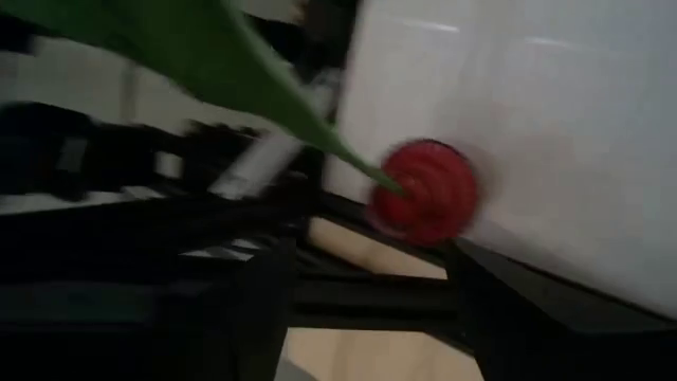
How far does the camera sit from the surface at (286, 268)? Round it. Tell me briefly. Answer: Close to 9 centimeters.
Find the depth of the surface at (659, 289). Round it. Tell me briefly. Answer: Around 20 centimeters.
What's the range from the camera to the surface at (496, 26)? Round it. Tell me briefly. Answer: Around 23 centimeters.
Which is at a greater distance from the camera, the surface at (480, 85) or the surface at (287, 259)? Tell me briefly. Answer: The surface at (480, 85) is further.
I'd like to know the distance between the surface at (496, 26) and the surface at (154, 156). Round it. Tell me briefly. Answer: Best guess: 39 centimeters.
